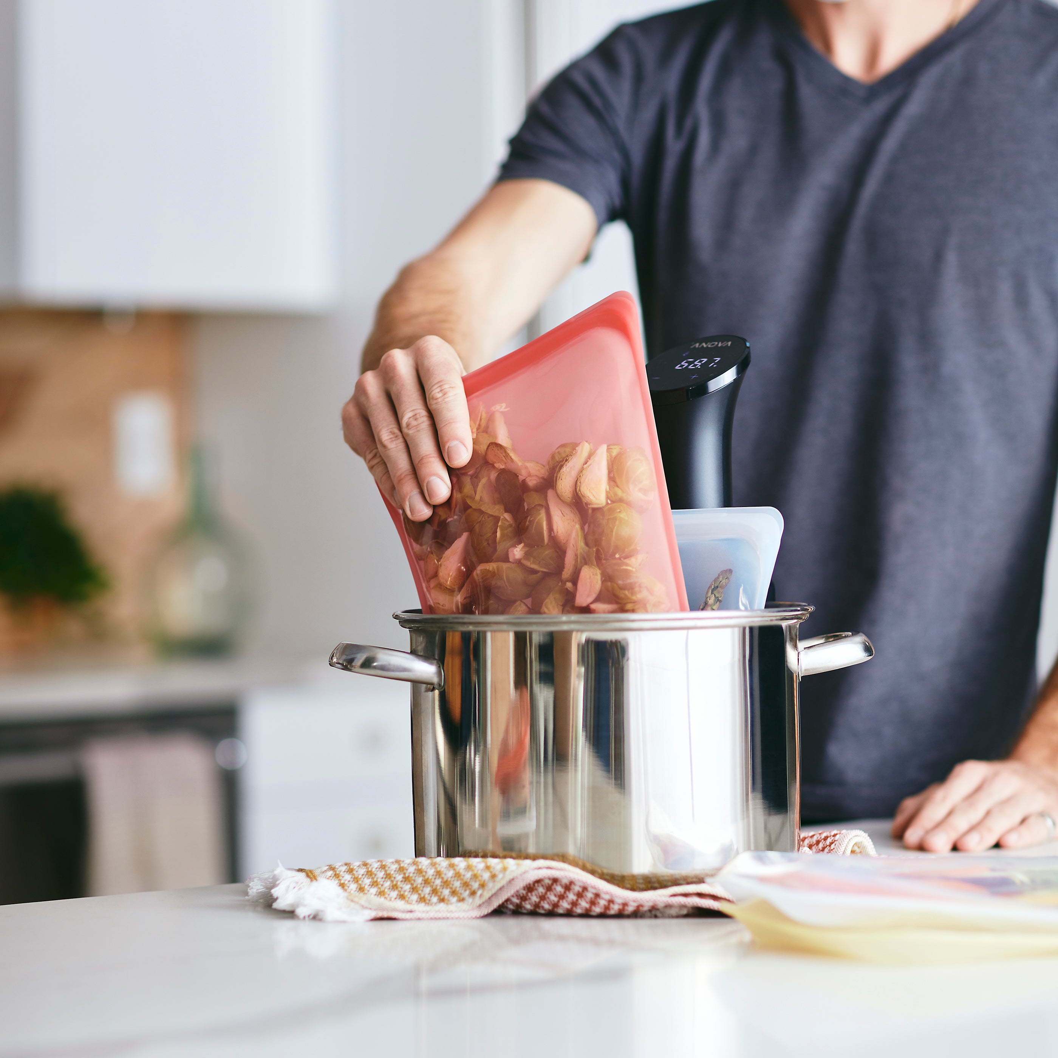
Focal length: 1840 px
### Give me the depth of the stainless steel pot. No need to be exact. Tell me briefly.
43 inches or so.

### How far is the red silicone bag at (554,486) away from the surface at (699,583)? No need to be exact. Tell me briefly.
Roughly 5 inches in a straight line.

### How far away from the viewer does the red silicone bag at (554,486) sit? No need to be exact. Tell me briefly.
Depth: 44 inches.

### Estimate the camera's range to the checkered kitchen towel. No need to be exact. Answer in a sentence.
The depth is 43 inches.

### What distance is there between the checkered kitchen towel at (501,885) and the stainless steel pot at (605,730)? No need to be exact. Answer in a sentence.
My estimate is 5 inches.

### Give the depth of the surface at (547,425) relative to the camera. No need to be exact. Tell me briefly.
Roughly 45 inches from the viewpoint.

### At what distance from the camera does the surface at (744,662) appear? No need to be exact. Tell me briefly.
43 inches from the camera.

